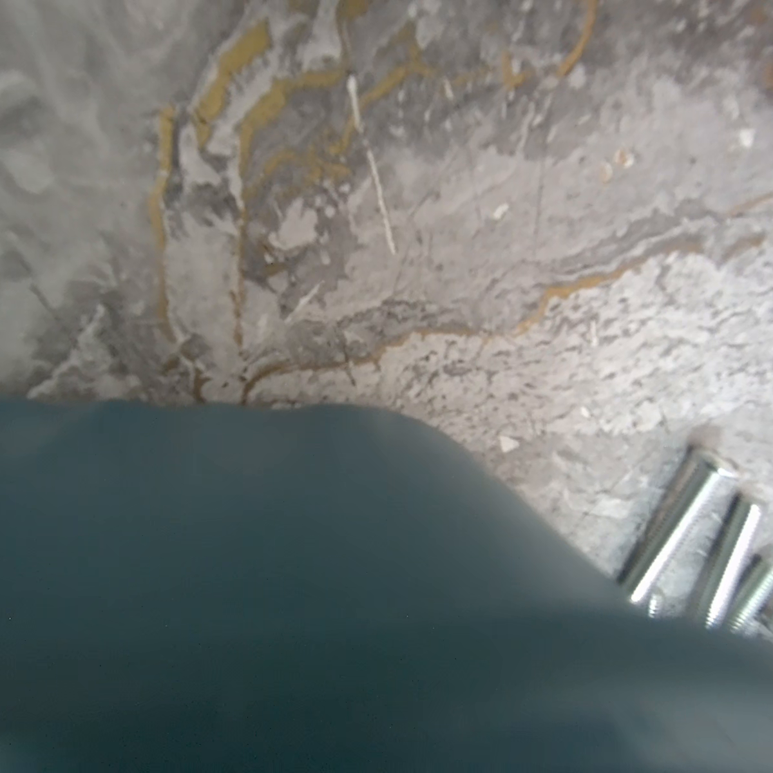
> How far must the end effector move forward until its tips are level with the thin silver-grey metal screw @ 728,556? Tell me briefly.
The axial distance from the jaws to the thin silver-grey metal screw @ 728,556 is 1.9 centimetres.
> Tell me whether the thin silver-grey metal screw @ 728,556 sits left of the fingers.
No.
